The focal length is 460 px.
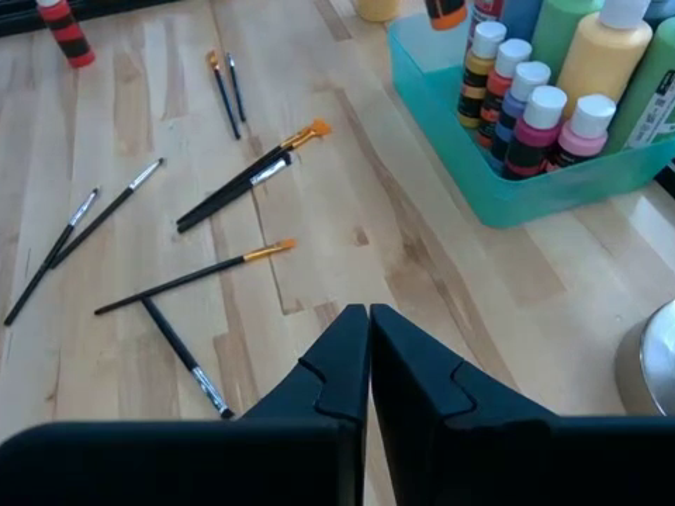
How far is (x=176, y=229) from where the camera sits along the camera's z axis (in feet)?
1.358

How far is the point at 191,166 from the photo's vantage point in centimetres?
46.1

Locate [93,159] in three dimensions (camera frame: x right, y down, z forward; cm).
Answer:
(-25.8, -9.9, 47.7)

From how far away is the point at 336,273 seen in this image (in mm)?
377

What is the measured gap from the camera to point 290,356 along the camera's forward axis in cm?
33.7

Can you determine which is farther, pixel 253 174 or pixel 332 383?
pixel 253 174

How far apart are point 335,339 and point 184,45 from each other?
2.039 feet

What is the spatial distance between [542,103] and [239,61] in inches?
14.92

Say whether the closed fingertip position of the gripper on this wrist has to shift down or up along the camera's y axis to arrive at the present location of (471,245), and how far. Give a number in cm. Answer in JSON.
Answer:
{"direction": "up", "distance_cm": 2.5}

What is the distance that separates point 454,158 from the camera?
41.5 centimetres

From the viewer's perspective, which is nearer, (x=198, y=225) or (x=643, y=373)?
(x=643, y=373)

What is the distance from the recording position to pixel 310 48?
0.574 m

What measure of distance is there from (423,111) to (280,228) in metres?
0.187

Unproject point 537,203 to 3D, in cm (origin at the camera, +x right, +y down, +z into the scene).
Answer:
(16.4, -4.1, 37.5)

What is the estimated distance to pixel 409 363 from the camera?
0.247 feet

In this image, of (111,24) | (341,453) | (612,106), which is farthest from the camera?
(111,24)

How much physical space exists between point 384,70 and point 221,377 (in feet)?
1.296

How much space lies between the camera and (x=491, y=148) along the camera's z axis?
1.424ft

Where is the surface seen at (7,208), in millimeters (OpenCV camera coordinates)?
(-325, -44, 441)

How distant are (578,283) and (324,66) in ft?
1.230

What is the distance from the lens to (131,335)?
1.163 feet

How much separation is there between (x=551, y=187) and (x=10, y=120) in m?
0.586

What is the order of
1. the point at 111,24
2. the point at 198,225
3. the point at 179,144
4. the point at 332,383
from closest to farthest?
the point at 332,383 < the point at 198,225 < the point at 179,144 < the point at 111,24

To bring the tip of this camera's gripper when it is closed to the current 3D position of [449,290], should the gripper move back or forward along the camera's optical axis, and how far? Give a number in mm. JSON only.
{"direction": "forward", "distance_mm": 254}

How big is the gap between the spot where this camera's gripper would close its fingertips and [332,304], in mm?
253

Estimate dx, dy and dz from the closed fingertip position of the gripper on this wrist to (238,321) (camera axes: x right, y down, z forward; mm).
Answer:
(-87, 35, 247)
